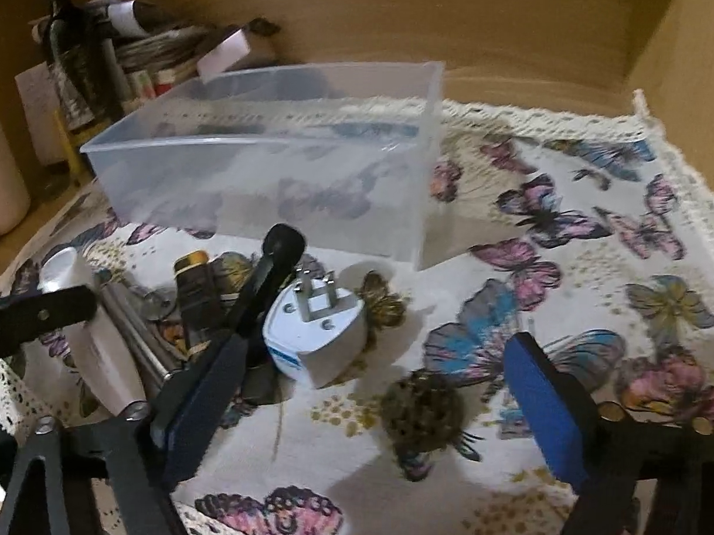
Q1. Quick check: the white plug at (315, 326) wider than 10 cm?
A1. no

Q2. I want to know how far the dark wine bottle at (87, 64) is from the camera. Give it in centimeters. Reply in plain English.
A2. From where the picture was taken, the dark wine bottle at (87, 64) is about 27.0 cm away.

Q3. i need the depth for the white plug at (315, 326)
Give it in centimeters. Reply in plain English.
A3. As far as I can tell, the white plug at (315, 326) is 14.2 cm from the camera.

Q4. Roughly how far is the dark wine bottle at (87, 64) from the white plug at (315, 326) in the actual scene? Give it in centimeters. Reply in plain English.
A4. Straight-line distance, the dark wine bottle at (87, 64) to the white plug at (315, 326): 39.5 cm.

